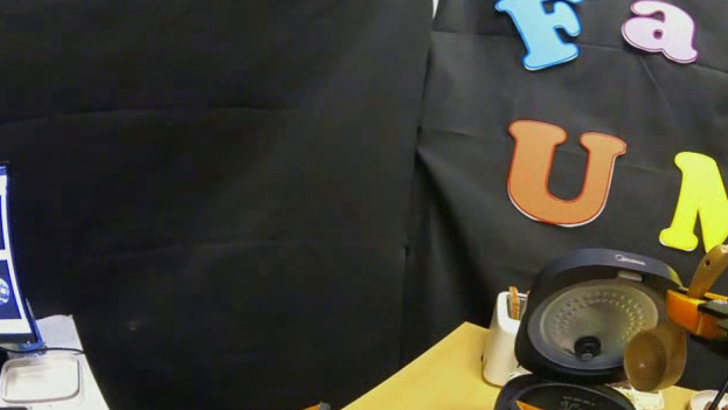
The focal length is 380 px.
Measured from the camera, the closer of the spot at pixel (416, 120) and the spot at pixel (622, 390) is the spot at pixel (622, 390).
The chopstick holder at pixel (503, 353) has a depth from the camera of 627 mm.
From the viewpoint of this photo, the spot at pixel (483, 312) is 1001 mm away.
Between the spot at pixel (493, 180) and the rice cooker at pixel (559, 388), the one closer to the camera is the rice cooker at pixel (559, 388).
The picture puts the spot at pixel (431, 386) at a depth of 620 mm.
